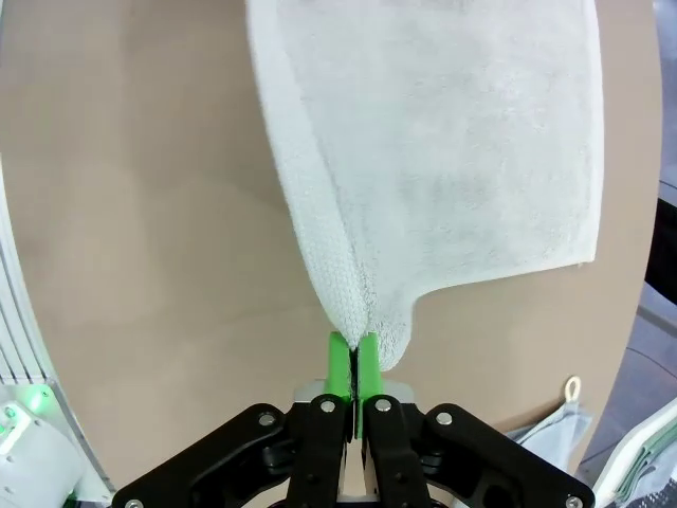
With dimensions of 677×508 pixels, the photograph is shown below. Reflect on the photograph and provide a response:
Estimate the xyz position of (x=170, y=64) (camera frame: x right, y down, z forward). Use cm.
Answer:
(-10.4, -12.1, 19.7)

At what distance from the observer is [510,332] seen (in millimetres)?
314

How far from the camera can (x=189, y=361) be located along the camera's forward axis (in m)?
0.26

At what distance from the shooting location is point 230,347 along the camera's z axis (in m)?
0.26

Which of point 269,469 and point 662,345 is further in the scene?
point 662,345

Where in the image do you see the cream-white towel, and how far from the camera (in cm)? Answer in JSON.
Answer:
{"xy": [444, 139], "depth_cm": 24.7}

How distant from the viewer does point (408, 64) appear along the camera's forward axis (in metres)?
0.23

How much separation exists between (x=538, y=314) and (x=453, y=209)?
5.59 inches

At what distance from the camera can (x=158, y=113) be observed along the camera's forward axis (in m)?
0.20

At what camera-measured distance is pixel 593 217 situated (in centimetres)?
29.7

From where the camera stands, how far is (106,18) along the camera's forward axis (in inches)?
6.89

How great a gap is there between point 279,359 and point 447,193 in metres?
0.17

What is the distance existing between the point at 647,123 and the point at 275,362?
42.4 centimetres

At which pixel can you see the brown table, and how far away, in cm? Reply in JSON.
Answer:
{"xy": [139, 212], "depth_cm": 22.1}

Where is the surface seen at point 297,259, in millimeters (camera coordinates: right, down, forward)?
(-28, -2, 253)

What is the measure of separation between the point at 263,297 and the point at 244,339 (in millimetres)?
35

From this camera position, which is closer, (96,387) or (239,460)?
(239,460)

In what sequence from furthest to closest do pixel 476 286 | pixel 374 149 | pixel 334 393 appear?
pixel 476 286, pixel 374 149, pixel 334 393

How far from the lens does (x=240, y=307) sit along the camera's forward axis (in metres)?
0.26
